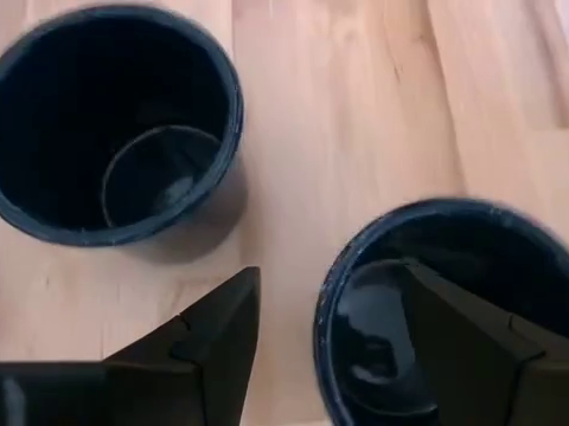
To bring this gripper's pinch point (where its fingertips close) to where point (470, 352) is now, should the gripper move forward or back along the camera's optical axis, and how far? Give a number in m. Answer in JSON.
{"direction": "back", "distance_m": 0.036}

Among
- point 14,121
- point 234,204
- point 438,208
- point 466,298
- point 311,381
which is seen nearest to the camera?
point 466,298

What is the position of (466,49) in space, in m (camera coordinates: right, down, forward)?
(0.123, -0.110, 0.253)

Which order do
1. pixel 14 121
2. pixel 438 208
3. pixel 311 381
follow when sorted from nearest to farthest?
pixel 438 208 → pixel 14 121 → pixel 311 381

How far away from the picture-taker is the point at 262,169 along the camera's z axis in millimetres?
232

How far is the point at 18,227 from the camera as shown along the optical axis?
130mm

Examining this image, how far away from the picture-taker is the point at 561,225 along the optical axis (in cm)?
22.0

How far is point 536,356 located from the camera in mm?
58

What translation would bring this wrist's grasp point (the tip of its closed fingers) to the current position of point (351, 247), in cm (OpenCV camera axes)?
(0.7, -0.8, 1.7)

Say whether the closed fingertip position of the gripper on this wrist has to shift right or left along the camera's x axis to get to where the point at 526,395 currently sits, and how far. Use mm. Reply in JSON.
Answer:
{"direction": "right", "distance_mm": 22}

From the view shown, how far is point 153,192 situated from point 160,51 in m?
0.082

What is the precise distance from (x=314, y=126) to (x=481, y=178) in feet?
0.350

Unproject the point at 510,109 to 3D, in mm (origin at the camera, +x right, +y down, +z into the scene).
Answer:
(146, -67, 241)

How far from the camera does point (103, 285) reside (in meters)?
0.213

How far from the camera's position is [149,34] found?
164 millimetres

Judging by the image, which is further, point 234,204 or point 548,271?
point 234,204

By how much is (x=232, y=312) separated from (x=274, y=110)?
0.186 m

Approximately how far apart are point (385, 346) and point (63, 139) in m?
0.191

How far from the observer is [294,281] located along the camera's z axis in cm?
21.2

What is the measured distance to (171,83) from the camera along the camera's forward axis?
19.5 cm

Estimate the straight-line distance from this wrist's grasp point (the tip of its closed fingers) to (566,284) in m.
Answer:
0.084

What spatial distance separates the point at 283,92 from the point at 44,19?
0.169m

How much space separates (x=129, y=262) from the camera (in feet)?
0.709

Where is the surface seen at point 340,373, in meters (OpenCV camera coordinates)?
(0.029, 0.083, 0.197)

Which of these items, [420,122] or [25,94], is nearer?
[25,94]

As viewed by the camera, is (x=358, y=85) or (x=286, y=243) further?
(x=358, y=85)

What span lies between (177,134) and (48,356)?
0.138 m
